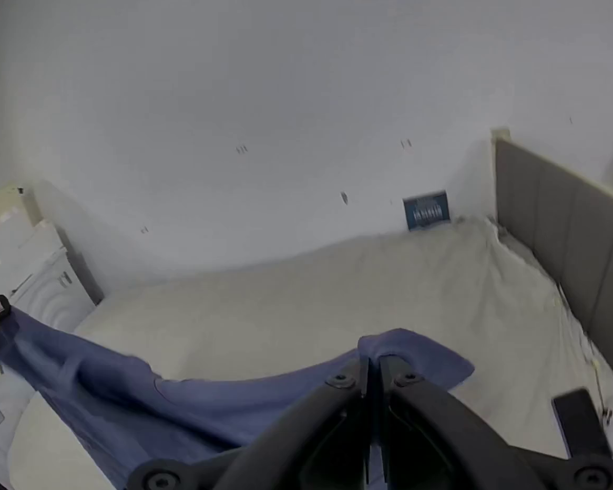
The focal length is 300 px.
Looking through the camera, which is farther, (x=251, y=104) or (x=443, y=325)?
(x=251, y=104)

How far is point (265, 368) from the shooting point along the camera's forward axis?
728mm

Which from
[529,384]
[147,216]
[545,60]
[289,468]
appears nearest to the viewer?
[289,468]

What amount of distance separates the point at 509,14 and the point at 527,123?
440 mm

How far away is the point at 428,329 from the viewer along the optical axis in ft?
2.123

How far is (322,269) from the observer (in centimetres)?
106.5

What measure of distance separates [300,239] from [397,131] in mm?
577

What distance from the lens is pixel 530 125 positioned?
0.856 meters

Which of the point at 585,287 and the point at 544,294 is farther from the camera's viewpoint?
the point at 544,294

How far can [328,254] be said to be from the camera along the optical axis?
1149 mm

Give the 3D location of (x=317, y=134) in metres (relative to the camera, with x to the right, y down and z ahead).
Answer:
(0.030, -0.398, 1.036)

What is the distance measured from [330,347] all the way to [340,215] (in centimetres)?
59.0

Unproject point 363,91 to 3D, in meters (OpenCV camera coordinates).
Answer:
(0.176, -0.536, 0.937)

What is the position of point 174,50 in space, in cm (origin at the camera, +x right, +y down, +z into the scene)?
(-56.3, -72.9, 95.4)

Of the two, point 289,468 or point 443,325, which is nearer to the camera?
point 289,468

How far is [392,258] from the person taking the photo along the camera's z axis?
974mm

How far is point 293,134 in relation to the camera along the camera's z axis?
3.452 ft

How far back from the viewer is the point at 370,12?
2.611 feet

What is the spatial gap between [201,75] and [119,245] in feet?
3.175

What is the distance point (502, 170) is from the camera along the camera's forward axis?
824 mm

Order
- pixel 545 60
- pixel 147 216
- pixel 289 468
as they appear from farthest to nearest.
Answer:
pixel 147 216 > pixel 545 60 > pixel 289 468

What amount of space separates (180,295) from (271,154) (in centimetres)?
69.9

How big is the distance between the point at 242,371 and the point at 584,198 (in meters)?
0.897
